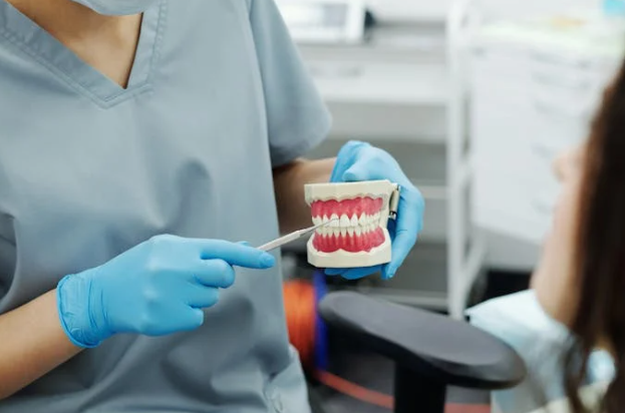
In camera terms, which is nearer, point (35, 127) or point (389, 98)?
point (35, 127)

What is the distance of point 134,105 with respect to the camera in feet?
4.76

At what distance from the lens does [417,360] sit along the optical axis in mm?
1465

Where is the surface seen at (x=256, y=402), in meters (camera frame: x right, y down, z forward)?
(-0.07, 0.24, 1.51)

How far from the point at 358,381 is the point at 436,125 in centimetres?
74

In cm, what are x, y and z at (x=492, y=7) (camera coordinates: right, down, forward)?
(49, -54, 332)

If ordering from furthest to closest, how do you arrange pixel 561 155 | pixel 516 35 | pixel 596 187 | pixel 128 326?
pixel 516 35, pixel 128 326, pixel 561 155, pixel 596 187

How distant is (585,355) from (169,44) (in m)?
0.78

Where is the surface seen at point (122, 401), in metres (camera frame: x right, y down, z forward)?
(-0.22, 0.23, 1.42)

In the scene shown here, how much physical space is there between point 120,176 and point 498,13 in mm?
2107

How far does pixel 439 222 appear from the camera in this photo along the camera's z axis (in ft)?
11.7

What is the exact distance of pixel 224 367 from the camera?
149 centimetres

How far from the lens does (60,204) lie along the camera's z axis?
4.46ft

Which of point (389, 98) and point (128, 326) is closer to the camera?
point (128, 326)

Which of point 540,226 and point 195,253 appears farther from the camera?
point 540,226

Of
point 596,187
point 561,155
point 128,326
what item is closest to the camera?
point 596,187

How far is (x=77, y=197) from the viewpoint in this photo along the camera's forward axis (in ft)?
4.49

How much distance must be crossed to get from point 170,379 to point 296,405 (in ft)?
0.62

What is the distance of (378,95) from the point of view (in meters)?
3.03

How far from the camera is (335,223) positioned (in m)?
1.42

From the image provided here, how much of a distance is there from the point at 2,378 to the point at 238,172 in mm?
387

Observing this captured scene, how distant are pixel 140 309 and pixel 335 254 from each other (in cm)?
27

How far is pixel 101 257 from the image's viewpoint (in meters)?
1.41
